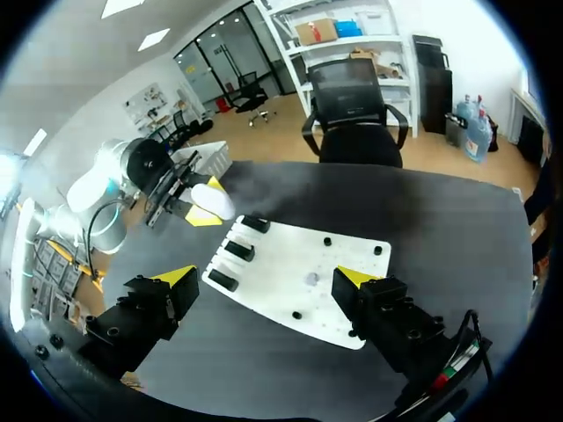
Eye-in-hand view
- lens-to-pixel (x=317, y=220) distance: 323 millimeters.
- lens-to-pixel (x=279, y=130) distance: 2369 millimeters.
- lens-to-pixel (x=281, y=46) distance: 1259 millimeters.
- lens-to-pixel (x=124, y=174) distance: 196 millimeters.
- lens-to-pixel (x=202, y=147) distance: 615 millimeters.
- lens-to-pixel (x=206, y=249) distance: 380 millimeters.
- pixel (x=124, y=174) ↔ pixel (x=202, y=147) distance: 452 millimeters.
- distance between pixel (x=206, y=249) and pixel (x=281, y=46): 1815 millimeters.
